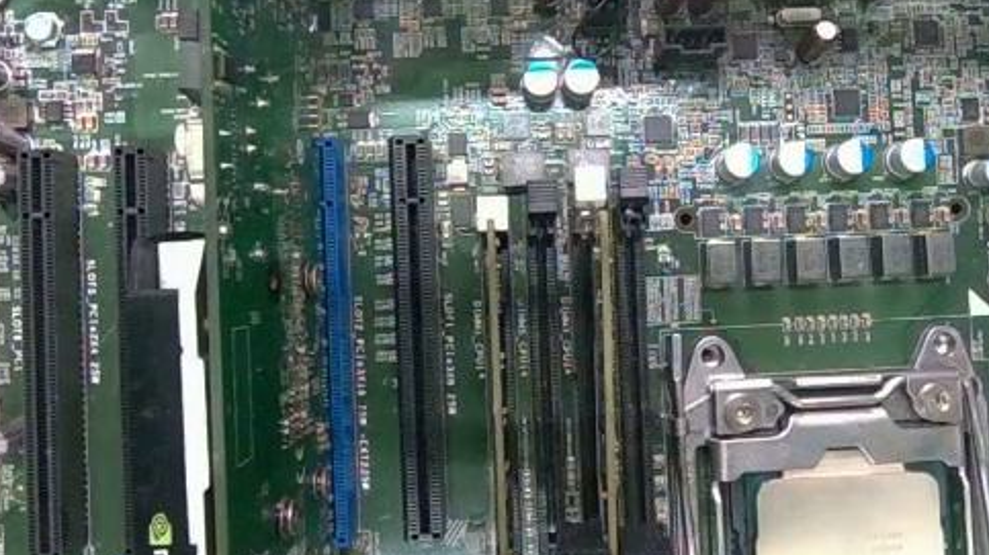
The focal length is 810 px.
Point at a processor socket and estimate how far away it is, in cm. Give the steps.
Pixel: (842, 527)
Opposite edges: (755, 550), (945, 543)
Apparent size = √((945 − 755)² + (550 − 543)²) = 190 px
Physical size ≈ 4.4 cm
Depth = focal length × physical size ÷ apparent size = 810 × 4.4 ÷ 190 = 18.8 cm
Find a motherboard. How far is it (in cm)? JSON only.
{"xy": [275, 52], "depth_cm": 14.7}
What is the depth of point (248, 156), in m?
0.13
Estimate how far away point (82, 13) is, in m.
0.19
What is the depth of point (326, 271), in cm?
17.6
